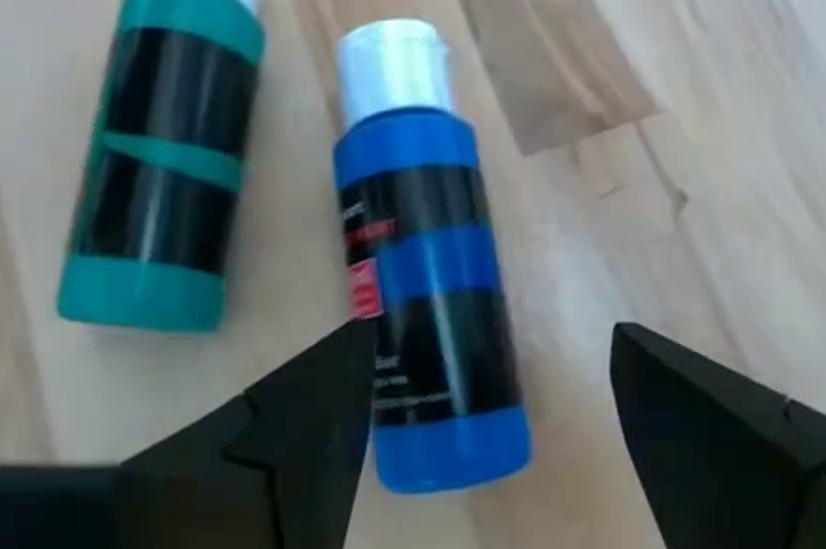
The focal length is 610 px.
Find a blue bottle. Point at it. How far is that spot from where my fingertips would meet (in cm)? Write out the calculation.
Where the fingertips would meet: pixel (494, 347), depth ~ 10.9 cm
Blue bottle: pixel (428, 324), depth ~ 11.9 cm
Forward = object depth - fingertip depth = 11.9 - 10.9 = 1.0 cm
Right of the fingertips ~ -1.2 cm
Down from the fingertips ~ -0.3 cm
Total distance = sqrt(forward**2 + right**2 + down**2) = sqrt(1.0**2 + (-1.2)**2 + (-0.3)**2) = 1.6 cm
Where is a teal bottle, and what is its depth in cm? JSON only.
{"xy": [166, 164], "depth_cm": 12.6}
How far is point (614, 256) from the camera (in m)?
0.154
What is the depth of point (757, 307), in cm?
15.1
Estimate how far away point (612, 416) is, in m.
0.146
